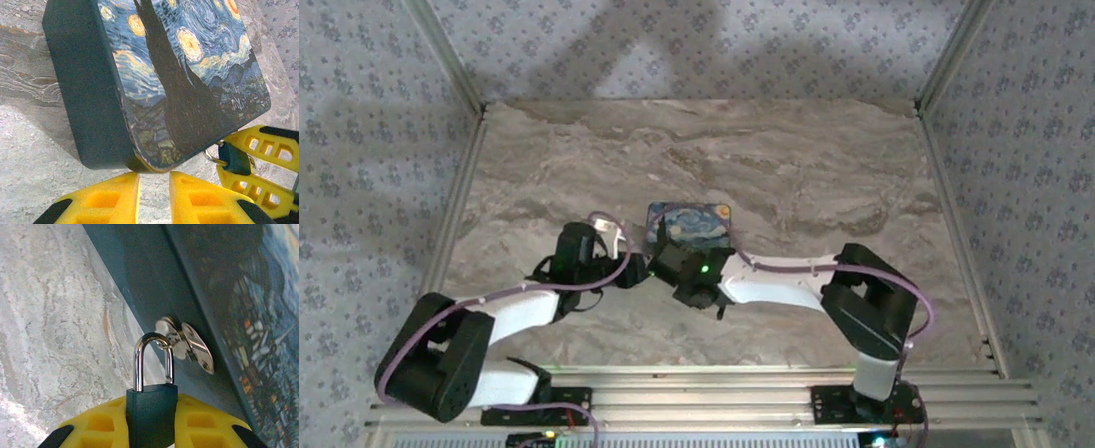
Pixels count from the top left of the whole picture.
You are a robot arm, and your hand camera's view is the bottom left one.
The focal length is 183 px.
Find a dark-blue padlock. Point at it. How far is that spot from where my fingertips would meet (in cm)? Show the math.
Where the fingertips would meet: at (152, 405), depth: about 9.3 cm
Dark-blue padlock: at (152, 415), depth: about 7.0 cm
Forward = object depth - fingertip depth = 7.0 - 9.3 = -2.3 cm
Right of the fingertips: about 0.0 cm
Down from the fingertips: about -0.5 cm
Straight-line distance = sqrt(forward^2 + right^2 + down^2) = sqrt((-2.3)^2 + 0.0^2 + (-0.5)^2) = 2.4 cm
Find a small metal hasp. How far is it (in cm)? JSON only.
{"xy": [187, 341], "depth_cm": 7.5}
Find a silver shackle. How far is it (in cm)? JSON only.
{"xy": [154, 350], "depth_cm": 13.2}
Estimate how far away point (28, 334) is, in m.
0.100
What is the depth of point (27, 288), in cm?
9.8
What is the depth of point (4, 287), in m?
0.094
